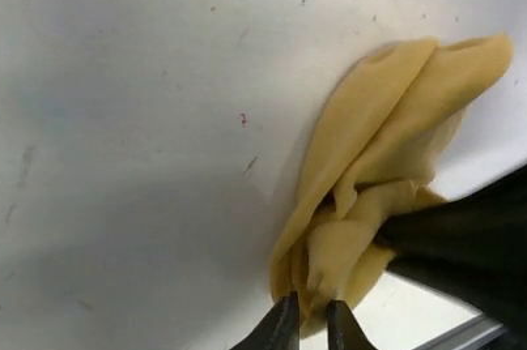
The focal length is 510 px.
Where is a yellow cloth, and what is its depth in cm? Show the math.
Position in the image: (392, 114)
Opposite edges: (302, 320), (437, 41)
Apparent size = sqrt((437 - 302)^2 + (320 - 41)^2) = 310 px
Physical size ≈ 9.5 cm
Distance = focal length * physical size / apparent size = 510 * 9.5 / 310 = 15.6 cm
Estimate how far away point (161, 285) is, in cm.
14.6
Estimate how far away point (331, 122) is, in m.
0.16
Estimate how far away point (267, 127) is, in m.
0.15
